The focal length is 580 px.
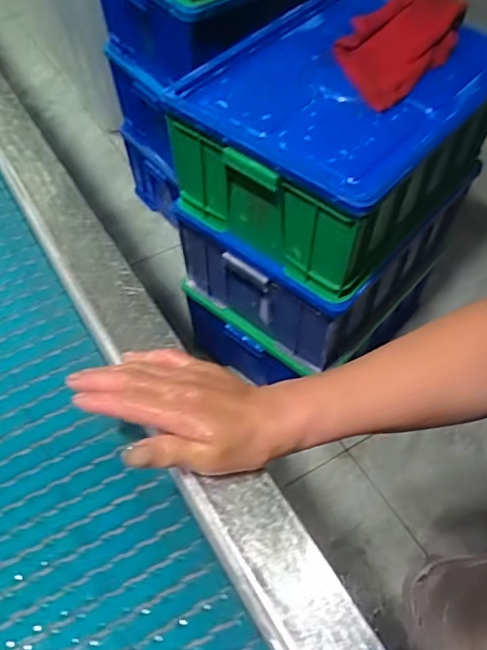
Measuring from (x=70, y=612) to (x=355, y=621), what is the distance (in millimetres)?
194

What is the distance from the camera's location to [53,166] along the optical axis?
24.36 inches

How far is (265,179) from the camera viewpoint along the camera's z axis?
2.969 feet

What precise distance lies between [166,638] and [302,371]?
90.9 centimetres

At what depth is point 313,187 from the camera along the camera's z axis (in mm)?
870

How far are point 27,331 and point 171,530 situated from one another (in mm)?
234

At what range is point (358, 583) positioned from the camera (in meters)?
1.190

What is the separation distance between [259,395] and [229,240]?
738 millimetres

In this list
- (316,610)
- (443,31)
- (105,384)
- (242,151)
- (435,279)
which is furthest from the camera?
(435,279)

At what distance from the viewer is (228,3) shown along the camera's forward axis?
3.874 feet

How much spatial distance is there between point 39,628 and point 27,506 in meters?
0.090

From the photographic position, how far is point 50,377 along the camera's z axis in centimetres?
50.4

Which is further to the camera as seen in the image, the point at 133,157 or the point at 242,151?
the point at 133,157

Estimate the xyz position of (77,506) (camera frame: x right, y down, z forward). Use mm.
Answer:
(-127, 139, 437)

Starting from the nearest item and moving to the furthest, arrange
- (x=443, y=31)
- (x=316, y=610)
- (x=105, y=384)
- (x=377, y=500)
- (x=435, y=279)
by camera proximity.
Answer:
(x=316, y=610) → (x=105, y=384) → (x=443, y=31) → (x=377, y=500) → (x=435, y=279)

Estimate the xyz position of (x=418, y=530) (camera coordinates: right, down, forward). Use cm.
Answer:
(38.5, 45.3, 126.4)

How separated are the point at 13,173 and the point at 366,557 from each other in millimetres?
1029

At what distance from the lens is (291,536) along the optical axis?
0.384 metres

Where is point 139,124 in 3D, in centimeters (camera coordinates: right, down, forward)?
(-28.6, -54.7, 160.6)

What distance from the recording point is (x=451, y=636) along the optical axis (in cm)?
53.7

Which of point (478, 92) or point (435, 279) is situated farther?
point (435, 279)

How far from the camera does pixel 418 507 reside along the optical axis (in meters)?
1.291

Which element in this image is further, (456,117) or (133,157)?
(133,157)
